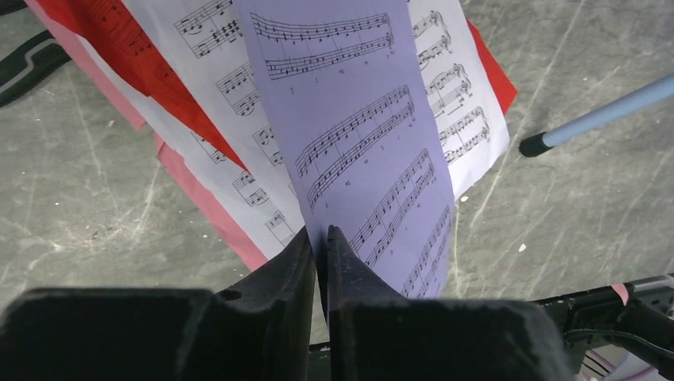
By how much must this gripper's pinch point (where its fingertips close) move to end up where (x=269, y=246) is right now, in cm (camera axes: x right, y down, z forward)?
(-4.8, 2.6, 12.6)

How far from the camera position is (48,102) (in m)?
0.208

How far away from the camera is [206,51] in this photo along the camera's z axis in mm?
218

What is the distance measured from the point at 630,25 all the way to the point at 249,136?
1.273 ft

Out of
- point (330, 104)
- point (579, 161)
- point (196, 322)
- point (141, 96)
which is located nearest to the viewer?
point (196, 322)

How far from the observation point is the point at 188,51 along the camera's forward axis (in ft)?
0.703

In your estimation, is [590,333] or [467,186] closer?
[467,186]

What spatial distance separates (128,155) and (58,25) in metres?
0.081

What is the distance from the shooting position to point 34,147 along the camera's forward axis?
0.212m

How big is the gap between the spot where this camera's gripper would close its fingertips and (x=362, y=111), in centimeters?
8.7

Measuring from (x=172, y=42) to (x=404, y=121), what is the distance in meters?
0.160

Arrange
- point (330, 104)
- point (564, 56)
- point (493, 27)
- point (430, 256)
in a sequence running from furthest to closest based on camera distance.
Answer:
point (564, 56), point (493, 27), point (430, 256), point (330, 104)

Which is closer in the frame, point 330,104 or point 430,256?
point 330,104

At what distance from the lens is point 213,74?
22.4 cm

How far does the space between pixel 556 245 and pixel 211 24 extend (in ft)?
1.350

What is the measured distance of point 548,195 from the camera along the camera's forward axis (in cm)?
36.5

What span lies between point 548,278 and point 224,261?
0.367 meters

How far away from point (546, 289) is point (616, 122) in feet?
0.665

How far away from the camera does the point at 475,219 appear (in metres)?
0.341

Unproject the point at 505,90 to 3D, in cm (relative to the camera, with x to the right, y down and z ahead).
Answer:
(15.4, -9.3, 31.0)

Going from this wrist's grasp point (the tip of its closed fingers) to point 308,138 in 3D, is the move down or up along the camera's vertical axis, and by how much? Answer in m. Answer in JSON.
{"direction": "up", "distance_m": 0.042}

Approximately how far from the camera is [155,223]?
0.247 metres

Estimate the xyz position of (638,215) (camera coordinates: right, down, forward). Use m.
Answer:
(0.379, 0.029, 0.425)

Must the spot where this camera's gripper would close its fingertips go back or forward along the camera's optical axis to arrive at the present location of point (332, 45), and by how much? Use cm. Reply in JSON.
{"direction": "forward", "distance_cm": 4.4}

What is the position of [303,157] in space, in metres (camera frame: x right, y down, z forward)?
(-0.014, -0.015, 0.145)

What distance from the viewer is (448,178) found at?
0.299m

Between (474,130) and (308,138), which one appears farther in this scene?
(474,130)
